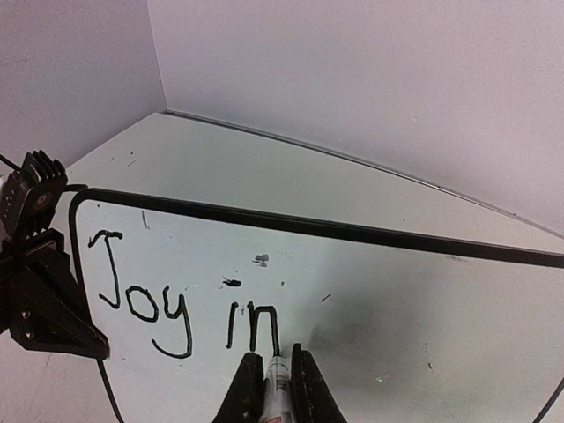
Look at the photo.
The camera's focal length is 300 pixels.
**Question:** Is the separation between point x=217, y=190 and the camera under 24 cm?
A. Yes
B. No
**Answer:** B. No

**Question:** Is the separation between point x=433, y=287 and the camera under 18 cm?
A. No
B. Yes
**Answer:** B. Yes

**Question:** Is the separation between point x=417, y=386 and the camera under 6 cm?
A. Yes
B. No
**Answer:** B. No

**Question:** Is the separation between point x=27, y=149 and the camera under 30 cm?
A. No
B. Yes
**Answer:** A. No

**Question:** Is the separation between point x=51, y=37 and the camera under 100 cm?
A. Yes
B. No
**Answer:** A. Yes

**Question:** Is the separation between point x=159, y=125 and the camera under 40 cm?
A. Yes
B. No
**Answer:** B. No

